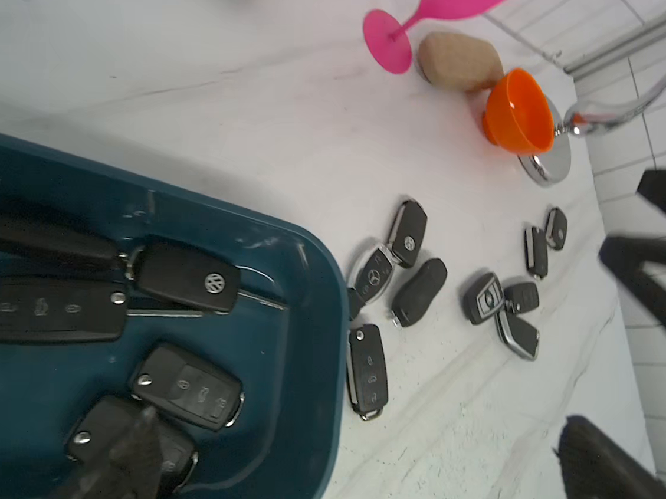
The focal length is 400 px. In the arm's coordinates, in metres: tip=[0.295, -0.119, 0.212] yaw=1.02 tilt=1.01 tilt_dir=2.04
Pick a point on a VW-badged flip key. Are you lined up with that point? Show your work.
VW-badged flip key: at (409, 230)
Where the gripper would land if it went straight down: (150, 390)
Error right in the picture ≈ 0.222 m
Error up in the picture ≈ 0.129 m
Picture right, in the arm's axes = (cos(yaw), sin(yaw)) = (cos(1.02), sin(1.02)) = (0.523, 0.852)
Picture up, in the arm's axes = (-sin(yaw), cos(yaw)) = (-0.852, 0.523)
Move = error right * picture right + error up * picture up = 0.222 * (0.523, 0.852) + 0.129 * (-0.852, 0.523) = (0.006, 0.257) m
New position = tip + move = (0.295, -0.119) + (0.006, 0.257) = (0.301, 0.138) m
Distance to move = sqrt(0.006^2 + 0.257^2) = 0.257 m
Lined up (within 0.02 m)? 0.257 >= 0.02, so no
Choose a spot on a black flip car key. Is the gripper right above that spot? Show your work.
Black flip car key: at (184, 386)
Where the gripper would land if it went straight down: (150, 390)
Error right in the picture ≈ 0.019 m
Error up in the picture ≈ 0.002 m
Picture right, in the arm's axes = (cos(yaw), sin(yaw)) = (cos(1.02), sin(1.02)) = (0.523, 0.852)
Picture up, in the arm's axes = (-sin(yaw), cos(yaw)) = (-0.852, 0.523)
Move = error right * picture right + error up * picture up = 0.019 * (0.523, 0.852) + 0.002 * (-0.852, 0.523) = (0.008, 0.017) m
New position = tip + move = (0.295, -0.119) + (0.008, 0.017) = (0.303, -0.102) m
Distance to move = sqrt(0.008^2 + 0.017^2) = 0.019 m
Lined up (within 0.02 m)? 0.019 < 0.02, so yes
